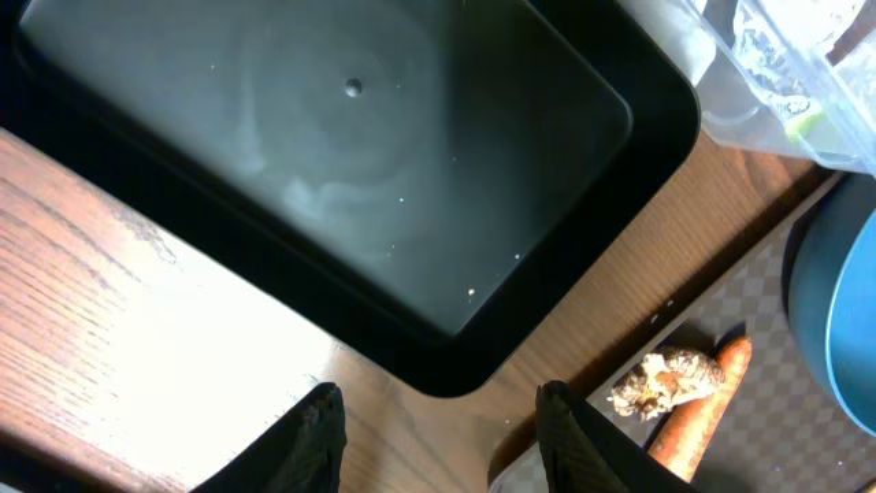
> gripper stays still: does the light-blue cup at <831, 288> need to go right to line up with it?
nope
> Looking at this image, would you say the gripper sits to the right of the orange carrot-like stick at <679, 445>?
nope
> Hey, in this wrist-cam shot, is the light-blue cup at <831, 288> down or up from the orange carrot-like stick at <679, 445>?
up
> would the gripper's fingertips end up beyond the light-blue cup at <831, 288> after going 8 centimetres forward?
nope
